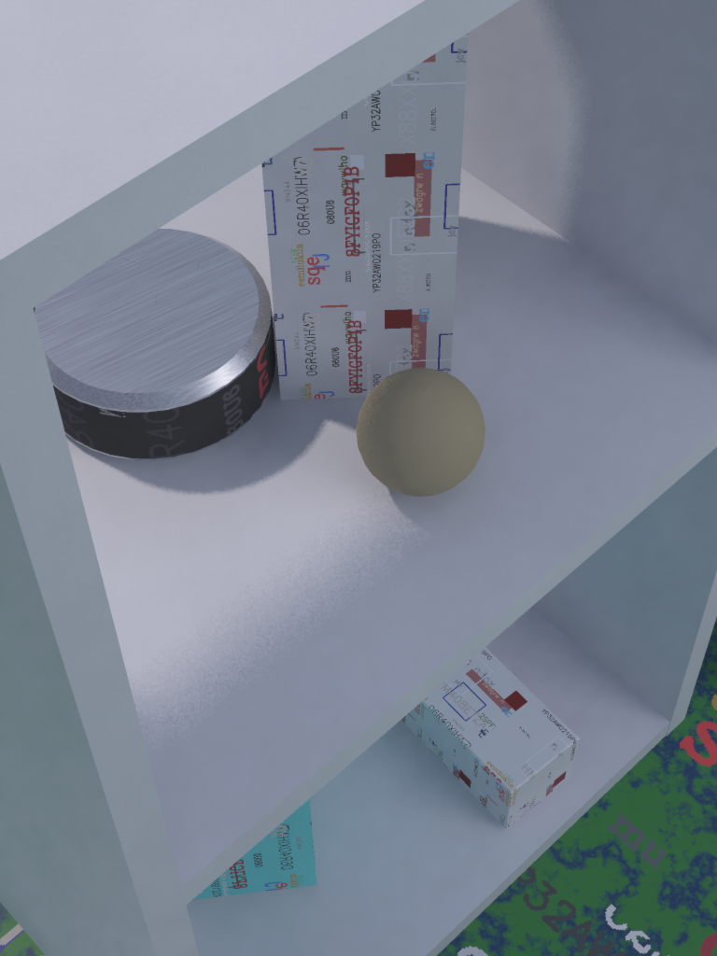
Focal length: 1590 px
Estimate the distance from the camera to point <413, 789>. Give it in cm. Just the number.
Answer:
75.2
Depth of the ball at <420, 431> from the viewer, in cm? Just the number.
Answer:
50.6
More than 88 centimetres between the camera and the can at <161, 347>? Return a boolean.
Answer:
False
Which is the more faraway one, point <256, 198> or point <318, 134>?
Answer:
point <256, 198>
How far back from the lens is point <420, 607>, in cm? Just the number.
Answer:
51.2
